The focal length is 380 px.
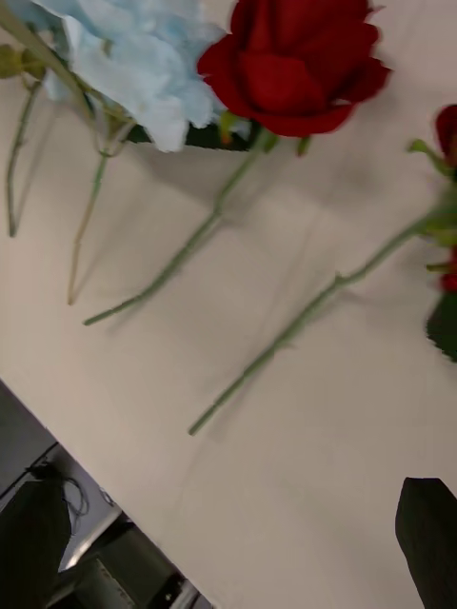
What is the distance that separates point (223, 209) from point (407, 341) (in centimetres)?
15.3

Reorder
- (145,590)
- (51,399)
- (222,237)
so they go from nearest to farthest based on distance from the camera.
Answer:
(222,237), (51,399), (145,590)

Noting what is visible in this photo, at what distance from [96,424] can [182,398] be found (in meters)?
0.133

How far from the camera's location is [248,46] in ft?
0.591

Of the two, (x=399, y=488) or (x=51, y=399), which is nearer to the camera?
(x=399, y=488)

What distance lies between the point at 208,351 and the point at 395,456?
0.152m

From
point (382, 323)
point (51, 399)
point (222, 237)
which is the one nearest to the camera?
point (382, 323)

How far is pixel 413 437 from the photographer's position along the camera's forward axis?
0.231m

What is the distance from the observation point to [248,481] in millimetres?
304

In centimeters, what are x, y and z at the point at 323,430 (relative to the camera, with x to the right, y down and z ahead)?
(7.0, 8.8, 26.2)

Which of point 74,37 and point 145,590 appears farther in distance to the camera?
point 145,590

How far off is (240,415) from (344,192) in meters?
0.182

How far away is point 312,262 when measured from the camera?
0.247m

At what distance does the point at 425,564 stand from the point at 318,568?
0.815ft

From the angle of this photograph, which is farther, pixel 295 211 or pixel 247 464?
pixel 247 464

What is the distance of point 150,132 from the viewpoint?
0.195m

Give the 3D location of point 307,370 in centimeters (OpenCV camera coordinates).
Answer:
(5.8, 4.5, 26.1)

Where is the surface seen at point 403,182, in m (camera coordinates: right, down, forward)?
(0.102, -0.071, 0.212)

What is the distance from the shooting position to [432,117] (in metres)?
0.199

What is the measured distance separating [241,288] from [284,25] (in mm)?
161

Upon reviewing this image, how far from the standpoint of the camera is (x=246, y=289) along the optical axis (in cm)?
27.6

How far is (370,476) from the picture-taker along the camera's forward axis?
24.9cm

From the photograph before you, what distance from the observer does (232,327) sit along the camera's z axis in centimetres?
28.8
